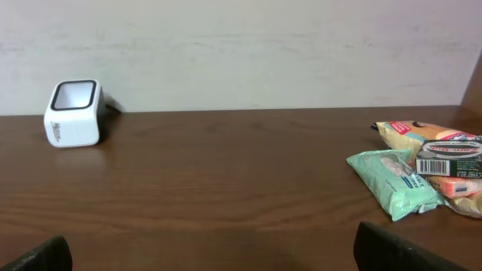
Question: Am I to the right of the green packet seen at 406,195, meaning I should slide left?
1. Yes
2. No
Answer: 2

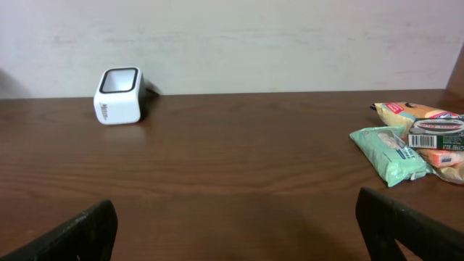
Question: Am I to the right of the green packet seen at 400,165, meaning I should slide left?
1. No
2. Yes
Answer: 1

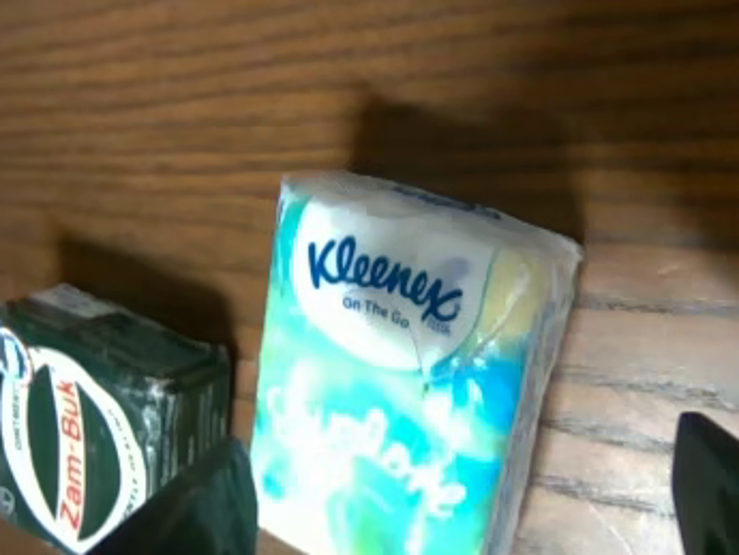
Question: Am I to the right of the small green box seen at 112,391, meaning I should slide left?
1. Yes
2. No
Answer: 1

